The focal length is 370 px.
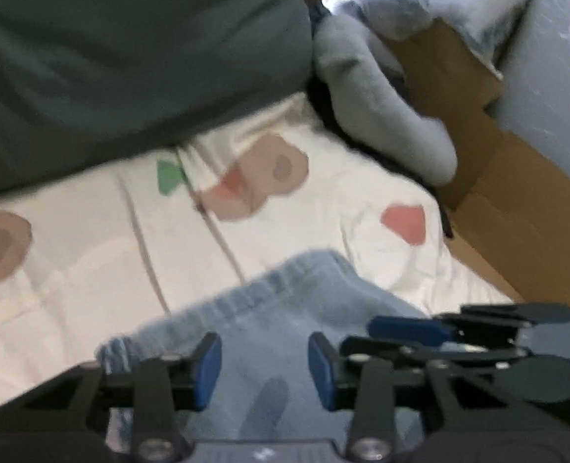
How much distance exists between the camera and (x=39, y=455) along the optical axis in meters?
0.046

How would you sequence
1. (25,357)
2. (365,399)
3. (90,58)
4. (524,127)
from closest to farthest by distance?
(365,399) < (25,357) < (90,58) < (524,127)

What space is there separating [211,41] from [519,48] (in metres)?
0.454

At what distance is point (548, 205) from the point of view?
46.7 cm

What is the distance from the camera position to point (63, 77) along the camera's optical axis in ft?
0.839

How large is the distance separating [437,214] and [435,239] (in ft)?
0.137

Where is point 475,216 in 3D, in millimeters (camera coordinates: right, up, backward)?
(315, 27, -552)

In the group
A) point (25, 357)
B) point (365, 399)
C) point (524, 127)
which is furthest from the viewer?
point (524, 127)

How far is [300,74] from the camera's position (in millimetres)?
472

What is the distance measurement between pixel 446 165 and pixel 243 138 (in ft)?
1.034

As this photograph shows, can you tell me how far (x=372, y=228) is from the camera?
15.60 inches

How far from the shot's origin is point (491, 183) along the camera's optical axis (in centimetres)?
52.0

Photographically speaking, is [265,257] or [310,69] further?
[310,69]

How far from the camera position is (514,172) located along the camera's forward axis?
0.491 metres

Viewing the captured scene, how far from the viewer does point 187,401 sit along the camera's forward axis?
8.5 cm

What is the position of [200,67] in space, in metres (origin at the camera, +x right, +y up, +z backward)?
(-0.090, 0.178, -0.363)

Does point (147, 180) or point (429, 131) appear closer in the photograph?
point (147, 180)

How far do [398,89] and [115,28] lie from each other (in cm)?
42.9

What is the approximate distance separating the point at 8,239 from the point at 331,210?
0.310 m

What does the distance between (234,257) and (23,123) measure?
0.224 m

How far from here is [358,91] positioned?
1.517 ft

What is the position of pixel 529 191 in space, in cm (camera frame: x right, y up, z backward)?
(38.2, 6.7, -48.3)

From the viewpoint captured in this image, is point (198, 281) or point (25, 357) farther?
point (198, 281)
